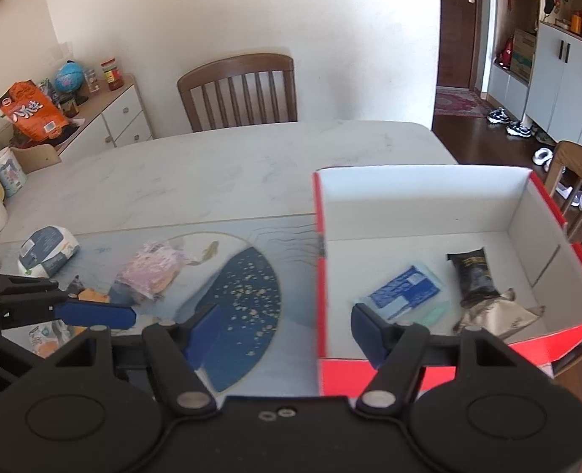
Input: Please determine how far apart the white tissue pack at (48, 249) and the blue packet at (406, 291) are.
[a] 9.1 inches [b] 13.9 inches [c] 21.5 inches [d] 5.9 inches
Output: c
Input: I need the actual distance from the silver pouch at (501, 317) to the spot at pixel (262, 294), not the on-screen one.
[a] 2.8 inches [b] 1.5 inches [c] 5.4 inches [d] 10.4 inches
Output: d
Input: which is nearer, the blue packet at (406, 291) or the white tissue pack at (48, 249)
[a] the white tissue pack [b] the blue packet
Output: b
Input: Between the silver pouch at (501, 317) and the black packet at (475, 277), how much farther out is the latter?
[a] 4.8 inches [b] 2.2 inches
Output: b
